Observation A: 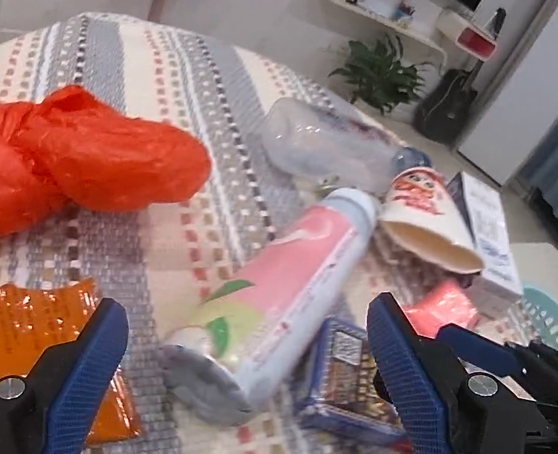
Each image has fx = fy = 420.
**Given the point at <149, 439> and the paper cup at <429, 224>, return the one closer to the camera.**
point at <149, 439>

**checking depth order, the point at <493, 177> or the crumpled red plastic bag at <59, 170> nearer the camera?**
crumpled red plastic bag at <59, 170>

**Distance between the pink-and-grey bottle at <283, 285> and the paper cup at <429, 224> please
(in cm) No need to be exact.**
14

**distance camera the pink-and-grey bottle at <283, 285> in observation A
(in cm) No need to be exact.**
17

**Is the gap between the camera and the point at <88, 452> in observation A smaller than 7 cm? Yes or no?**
No

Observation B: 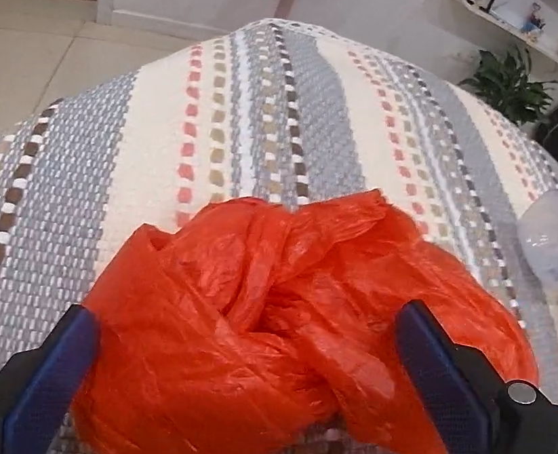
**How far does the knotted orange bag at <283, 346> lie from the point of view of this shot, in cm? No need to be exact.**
11

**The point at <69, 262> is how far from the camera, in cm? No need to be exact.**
13

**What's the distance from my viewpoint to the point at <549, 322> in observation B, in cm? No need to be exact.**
21

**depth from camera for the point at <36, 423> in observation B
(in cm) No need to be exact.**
7

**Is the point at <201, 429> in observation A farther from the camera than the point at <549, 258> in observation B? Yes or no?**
No

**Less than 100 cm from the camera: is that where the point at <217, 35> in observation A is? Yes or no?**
No

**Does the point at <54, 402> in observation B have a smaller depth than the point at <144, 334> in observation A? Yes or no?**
Yes

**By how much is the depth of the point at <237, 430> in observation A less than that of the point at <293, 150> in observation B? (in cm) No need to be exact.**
3

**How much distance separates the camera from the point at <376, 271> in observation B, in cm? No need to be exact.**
12

